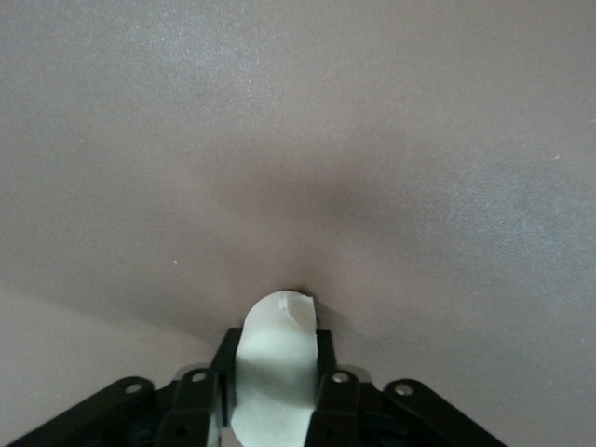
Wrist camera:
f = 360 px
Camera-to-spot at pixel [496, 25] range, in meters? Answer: 0.127 metres
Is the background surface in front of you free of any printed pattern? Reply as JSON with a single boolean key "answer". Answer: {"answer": true}
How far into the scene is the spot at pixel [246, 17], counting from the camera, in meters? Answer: 0.130 metres
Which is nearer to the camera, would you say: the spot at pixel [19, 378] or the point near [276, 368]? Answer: the point near [276, 368]
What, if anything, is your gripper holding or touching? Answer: A smooth white object with a rounded end is between the gripper's fingers.
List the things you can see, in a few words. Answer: Black gripper fingers, a white rounded object, a plain greyish surface
